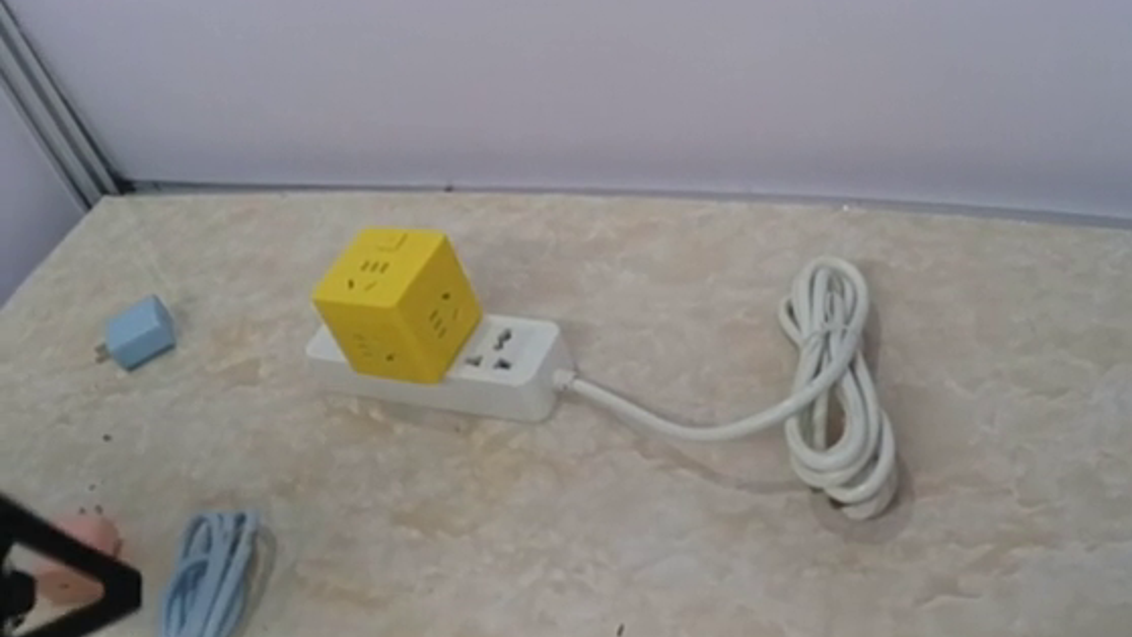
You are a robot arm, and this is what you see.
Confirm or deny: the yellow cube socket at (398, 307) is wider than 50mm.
yes
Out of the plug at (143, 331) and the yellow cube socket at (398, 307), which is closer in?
yellow cube socket
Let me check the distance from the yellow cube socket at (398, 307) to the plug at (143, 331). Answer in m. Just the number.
0.275
